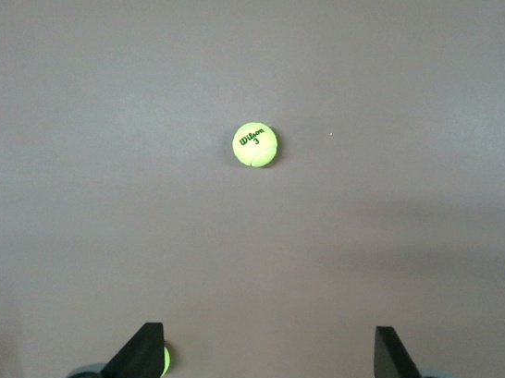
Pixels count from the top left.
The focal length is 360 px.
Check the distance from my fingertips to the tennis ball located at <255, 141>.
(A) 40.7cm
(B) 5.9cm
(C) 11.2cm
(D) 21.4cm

A

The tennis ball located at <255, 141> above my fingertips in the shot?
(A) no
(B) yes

B

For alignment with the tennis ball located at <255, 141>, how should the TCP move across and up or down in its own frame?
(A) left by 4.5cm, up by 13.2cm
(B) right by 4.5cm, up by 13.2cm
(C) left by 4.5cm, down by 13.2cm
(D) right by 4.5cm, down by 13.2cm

A

